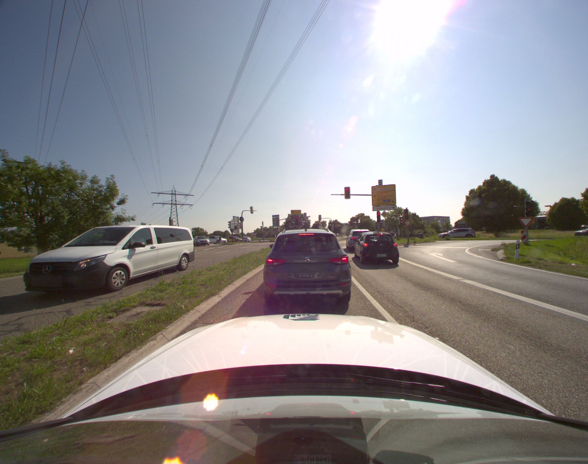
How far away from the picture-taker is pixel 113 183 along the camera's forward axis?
45.9ft

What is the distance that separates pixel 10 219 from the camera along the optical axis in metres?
11.2

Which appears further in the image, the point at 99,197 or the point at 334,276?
the point at 99,197

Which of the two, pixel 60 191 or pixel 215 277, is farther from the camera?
pixel 60 191

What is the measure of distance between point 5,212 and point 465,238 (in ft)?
125

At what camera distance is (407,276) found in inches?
285

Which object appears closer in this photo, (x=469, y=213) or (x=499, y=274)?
(x=499, y=274)

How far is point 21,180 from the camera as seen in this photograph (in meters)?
10.2

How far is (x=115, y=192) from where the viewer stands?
13826 mm

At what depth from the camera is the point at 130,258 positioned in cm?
635

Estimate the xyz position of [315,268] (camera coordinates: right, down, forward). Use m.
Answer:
(0.32, 0.69, 4.05)

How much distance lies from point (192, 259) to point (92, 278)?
13.4 ft

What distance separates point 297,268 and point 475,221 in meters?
45.2

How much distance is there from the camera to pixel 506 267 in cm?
879

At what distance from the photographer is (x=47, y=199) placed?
1048 centimetres

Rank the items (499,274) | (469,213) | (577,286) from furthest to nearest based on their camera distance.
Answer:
(469,213), (499,274), (577,286)

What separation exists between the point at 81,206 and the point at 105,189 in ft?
5.42

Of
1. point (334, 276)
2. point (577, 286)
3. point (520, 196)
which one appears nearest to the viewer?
point (334, 276)

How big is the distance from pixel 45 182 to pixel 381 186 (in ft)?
86.2

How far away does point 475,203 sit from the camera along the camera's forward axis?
38080 mm

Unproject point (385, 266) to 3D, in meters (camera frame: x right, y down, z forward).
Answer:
(3.62, 1.48, 9.17)

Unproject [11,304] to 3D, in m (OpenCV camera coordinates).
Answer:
(-6.42, 1.64, 4.93)

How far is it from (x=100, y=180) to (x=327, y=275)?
53.7 ft
